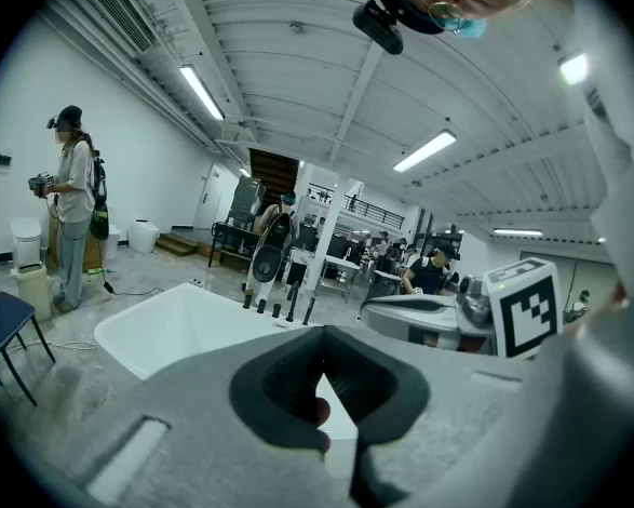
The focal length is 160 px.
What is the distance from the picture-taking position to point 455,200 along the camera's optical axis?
301.6 centimetres

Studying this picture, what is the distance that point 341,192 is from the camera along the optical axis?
337.1cm

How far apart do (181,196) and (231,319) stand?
158.77 inches

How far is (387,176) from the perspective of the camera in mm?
3327

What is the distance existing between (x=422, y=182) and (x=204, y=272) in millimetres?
4523

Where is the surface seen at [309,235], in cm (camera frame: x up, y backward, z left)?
(42.9, -367.0, 17.3)

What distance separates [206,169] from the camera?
3.807m

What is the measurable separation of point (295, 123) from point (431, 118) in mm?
2126

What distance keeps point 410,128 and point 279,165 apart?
10.353ft

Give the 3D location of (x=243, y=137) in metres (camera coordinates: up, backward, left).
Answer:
(2.653, -3.112, 1.718)

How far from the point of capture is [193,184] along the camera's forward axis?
11.588 ft

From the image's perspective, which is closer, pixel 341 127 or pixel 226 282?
pixel 341 127

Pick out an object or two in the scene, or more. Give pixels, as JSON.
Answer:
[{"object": "person", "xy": [70, 197]}, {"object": "bathtub", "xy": [178, 323]}]

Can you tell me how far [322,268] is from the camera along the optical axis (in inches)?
136.73

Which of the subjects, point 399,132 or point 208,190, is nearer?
point 399,132

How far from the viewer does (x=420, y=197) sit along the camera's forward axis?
11.517 ft

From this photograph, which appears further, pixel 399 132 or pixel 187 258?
pixel 187 258

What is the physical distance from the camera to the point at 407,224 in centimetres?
543.0
